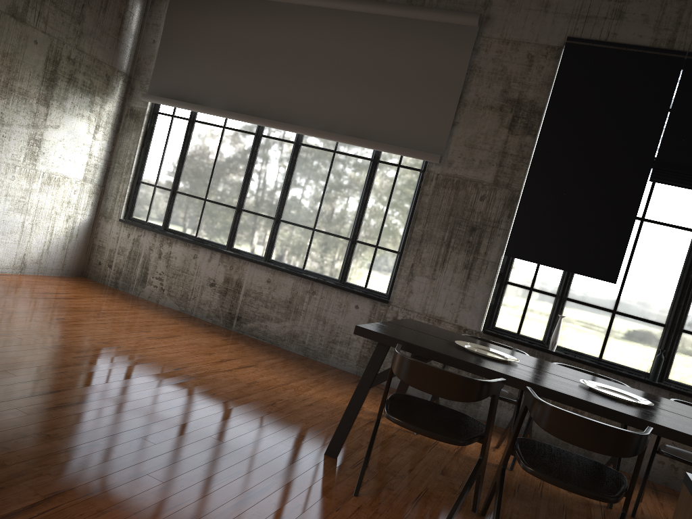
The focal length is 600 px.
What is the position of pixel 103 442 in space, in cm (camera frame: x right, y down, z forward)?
(-149, 101, 368)

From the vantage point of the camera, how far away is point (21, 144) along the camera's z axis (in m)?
7.44

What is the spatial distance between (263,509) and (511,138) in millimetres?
5095

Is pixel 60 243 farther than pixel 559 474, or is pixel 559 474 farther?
pixel 60 243

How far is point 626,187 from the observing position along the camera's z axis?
21.1 feet

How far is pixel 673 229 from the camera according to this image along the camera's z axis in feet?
20.8

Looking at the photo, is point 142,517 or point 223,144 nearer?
point 142,517

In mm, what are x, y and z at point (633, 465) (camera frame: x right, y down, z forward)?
(3024, 1961, 6300)

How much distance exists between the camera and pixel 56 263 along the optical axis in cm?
844

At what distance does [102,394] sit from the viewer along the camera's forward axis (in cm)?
446

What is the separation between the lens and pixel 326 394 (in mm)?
6168

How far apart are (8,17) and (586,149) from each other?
6692 millimetres

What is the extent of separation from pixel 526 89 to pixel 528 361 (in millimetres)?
3375

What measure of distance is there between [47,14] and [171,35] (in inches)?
66.7

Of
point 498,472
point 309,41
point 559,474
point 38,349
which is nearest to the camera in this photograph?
point 559,474

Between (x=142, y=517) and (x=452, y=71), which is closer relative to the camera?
(x=142, y=517)

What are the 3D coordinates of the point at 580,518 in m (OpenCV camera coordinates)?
(1.81, 1.84, 4.61)

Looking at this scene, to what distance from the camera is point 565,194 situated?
6638 mm

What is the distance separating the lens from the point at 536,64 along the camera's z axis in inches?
267

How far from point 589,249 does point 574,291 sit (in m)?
0.50

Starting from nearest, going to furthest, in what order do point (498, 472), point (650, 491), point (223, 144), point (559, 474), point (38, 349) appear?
point (559, 474), point (498, 472), point (38, 349), point (650, 491), point (223, 144)

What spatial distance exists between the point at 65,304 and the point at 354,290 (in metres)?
3.41

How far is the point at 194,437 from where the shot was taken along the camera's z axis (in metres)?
4.14
